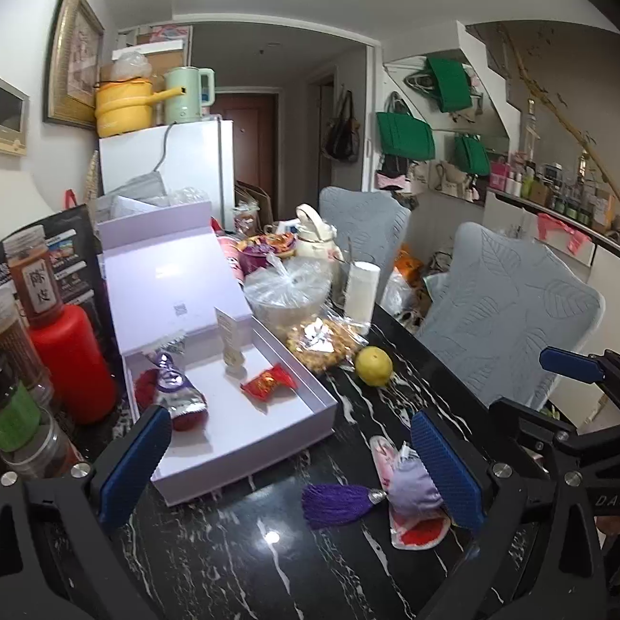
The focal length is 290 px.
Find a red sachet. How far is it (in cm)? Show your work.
Pixel: (262, 386)
Endpoints: (250, 396), (289, 374)
Apparent span = sqrt((289 - 250)^2 + (396 - 374)^2) = 45 px
Actual span ≈ 6.3 cm
Depth = focal length * actual span / apparent span = 290 * 6.3 / 45 = 40.6 cm
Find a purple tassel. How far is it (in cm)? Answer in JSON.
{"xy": [328, 504], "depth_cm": 26.3}
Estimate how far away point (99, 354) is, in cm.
34.5
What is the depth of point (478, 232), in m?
0.61
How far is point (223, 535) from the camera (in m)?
0.23
